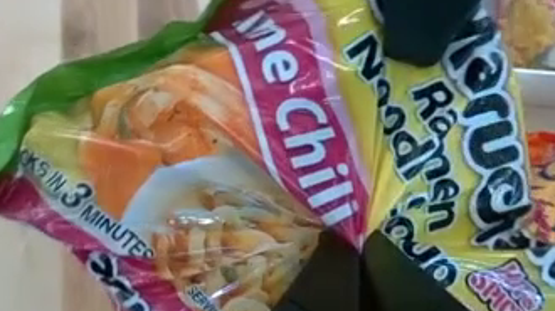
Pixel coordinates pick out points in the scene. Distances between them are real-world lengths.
### Distance from point (399, 258) to point (95, 227)?
6.1 centimetres

### Quick one: depth of point (95, 227)?
11.1 centimetres

### i need the depth for point (52, 271)
29.7 centimetres

### Work out whether point (126, 195) or point (399, 258) is the more distant one.
point (126, 195)

### Work out how far point (483, 29) is from the camera's viewpoint.
10.3 centimetres

### So how far away from us is point (322, 61) in this picture?
9.8 centimetres

### how far apart point (454, 209) and point (52, 271)
25.4 centimetres

### How far off is point (454, 209) from whoever took this picture?
10.5 centimetres

